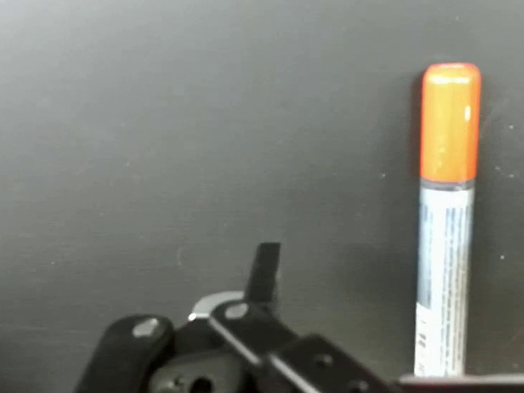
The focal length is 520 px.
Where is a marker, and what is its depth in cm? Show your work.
Position in the image: (445, 232)
Edges: (419, 219), (472, 221)
Apparent size = √((472 - 419)² + (221 - 219)²) = 53 px
Real size ≈ 1.8 cm
Distance from the camera = focal length × real size / apparent size = 520 × 1.8 / 53 = 17.7 cm
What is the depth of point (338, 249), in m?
0.196
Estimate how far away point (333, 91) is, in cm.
17.6
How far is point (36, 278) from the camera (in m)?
0.205
